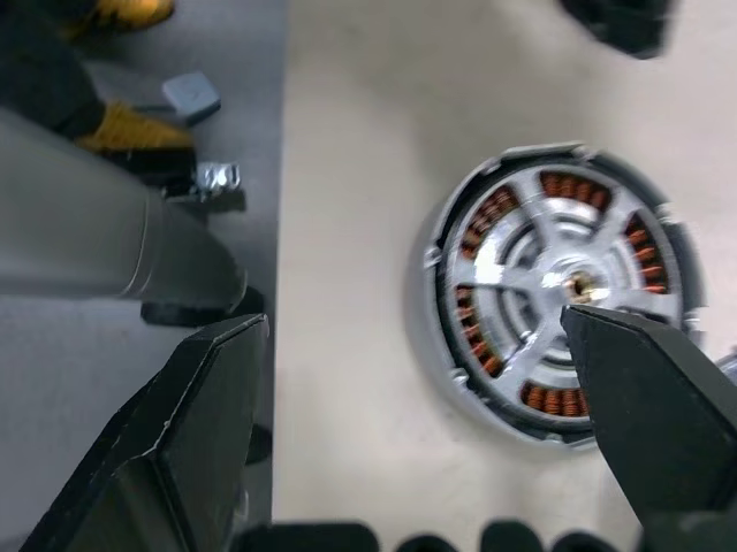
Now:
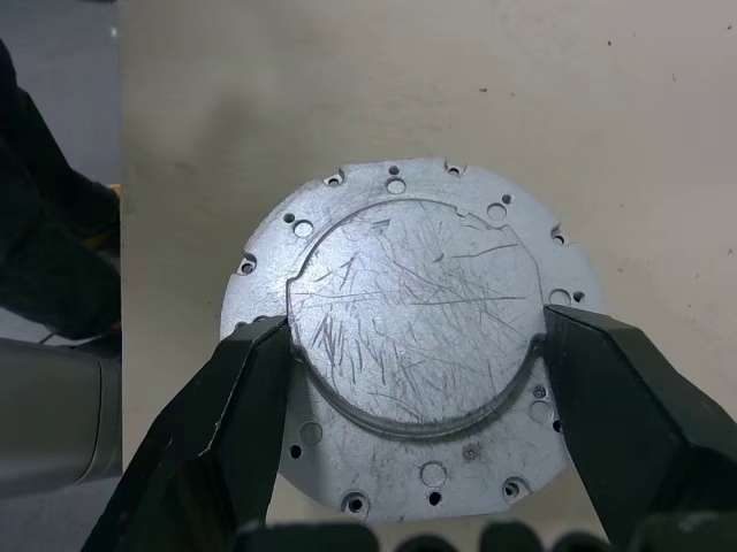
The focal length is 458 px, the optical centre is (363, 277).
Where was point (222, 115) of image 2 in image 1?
[405, 22]
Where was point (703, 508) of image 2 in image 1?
on the gripper
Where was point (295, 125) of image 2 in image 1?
[470, 58]
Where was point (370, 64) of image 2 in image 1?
[545, 16]
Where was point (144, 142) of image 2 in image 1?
[327, 25]
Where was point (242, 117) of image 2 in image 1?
[423, 31]
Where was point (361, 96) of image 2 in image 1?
[531, 47]
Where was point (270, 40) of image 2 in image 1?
out of view
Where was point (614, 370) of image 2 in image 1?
on the gripper
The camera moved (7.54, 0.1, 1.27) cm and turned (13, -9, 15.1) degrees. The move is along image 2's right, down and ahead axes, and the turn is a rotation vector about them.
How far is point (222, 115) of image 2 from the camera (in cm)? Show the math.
In image 1: (405, 22)
Lens distortion: small
Without the rotation = (405, 22) rotated by (-13, 9, -15.1) degrees = (421, 130)
Parallax in x = 421 - 222 = 199 px
Pixels from centre = 421 - 363 = 58 px
Depth = (focal length * move right - pixels from centre * move ahead) / parallax = (458 * 7.54 - 58 * 1.27) / 199 = (3453.32 - 73.66) / 199 = 3379.66 / 199 = 17.0 cm
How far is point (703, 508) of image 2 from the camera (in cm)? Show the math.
In image 1: it moves with the camera, so can't triangulate
Estimated depth ≈ 5.9 cm
